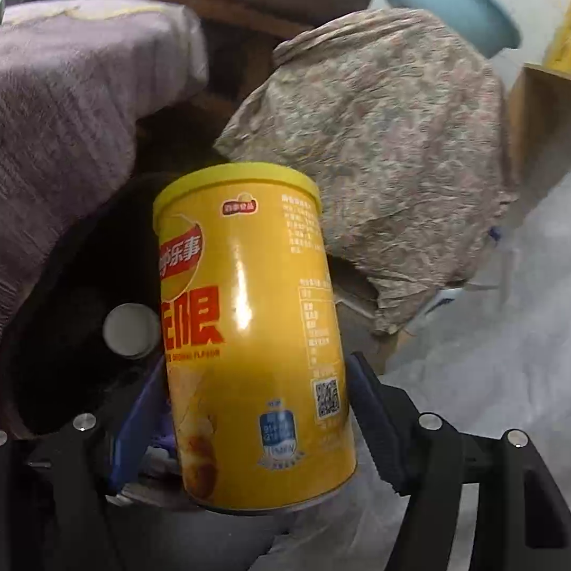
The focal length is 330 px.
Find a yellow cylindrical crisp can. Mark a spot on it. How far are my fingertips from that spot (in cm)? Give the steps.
Where the fingertips would meet: at (259, 363), depth: about 12.9 cm
Yellow cylindrical crisp can: at (251, 333), depth: about 9.0 cm
Forward = object depth - fingertip depth = 9.0 - 12.9 = -3.9 cm
Right of the fingertips: about -0.3 cm
Down from the fingertips: about -2.0 cm
Straight-line distance = sqrt(forward^2 + right^2 + down^2) = sqrt((-3.9)^2 + (-0.3)^2 + (-2.0)^2) = 4.4 cm
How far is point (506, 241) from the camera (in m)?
0.396
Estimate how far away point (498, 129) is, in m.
0.439
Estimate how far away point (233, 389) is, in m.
0.087
